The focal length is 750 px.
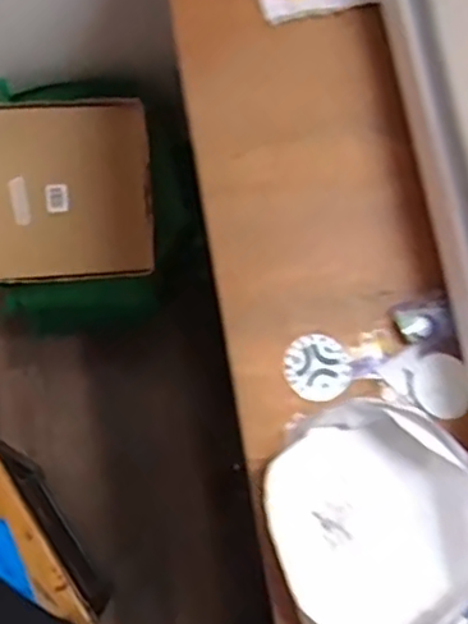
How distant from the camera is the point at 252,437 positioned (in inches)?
25.60

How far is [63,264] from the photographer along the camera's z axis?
3.720 feet

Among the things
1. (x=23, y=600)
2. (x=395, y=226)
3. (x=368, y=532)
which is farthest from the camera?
(x=23, y=600)

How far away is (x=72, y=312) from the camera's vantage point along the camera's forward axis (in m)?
1.300

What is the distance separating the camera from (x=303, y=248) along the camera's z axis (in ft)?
2.343

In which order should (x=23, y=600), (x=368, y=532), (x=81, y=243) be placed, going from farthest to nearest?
(x=81, y=243) > (x=23, y=600) > (x=368, y=532)

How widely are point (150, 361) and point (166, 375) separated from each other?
40 mm

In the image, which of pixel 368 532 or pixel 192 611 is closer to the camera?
pixel 368 532

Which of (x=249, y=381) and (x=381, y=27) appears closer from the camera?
(x=249, y=381)

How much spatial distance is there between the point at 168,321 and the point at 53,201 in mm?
297

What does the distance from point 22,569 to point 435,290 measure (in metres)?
0.537

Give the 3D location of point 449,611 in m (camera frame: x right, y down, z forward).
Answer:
(0.175, 0.244, 0.612)

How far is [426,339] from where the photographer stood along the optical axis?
0.676 meters

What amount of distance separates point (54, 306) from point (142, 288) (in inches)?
6.12

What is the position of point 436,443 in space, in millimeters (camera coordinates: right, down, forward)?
(162, 106, 611)

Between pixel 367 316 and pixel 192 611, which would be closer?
pixel 367 316

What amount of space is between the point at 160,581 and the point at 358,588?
81.4 cm

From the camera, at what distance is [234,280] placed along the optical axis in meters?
0.689

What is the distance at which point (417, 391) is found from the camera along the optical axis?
67.1 cm

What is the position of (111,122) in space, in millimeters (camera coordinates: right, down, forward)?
(-181, -280, 1110)

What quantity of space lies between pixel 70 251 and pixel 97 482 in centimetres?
48.7

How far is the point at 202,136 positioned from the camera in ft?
2.394

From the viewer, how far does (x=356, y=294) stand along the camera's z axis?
2.302 ft
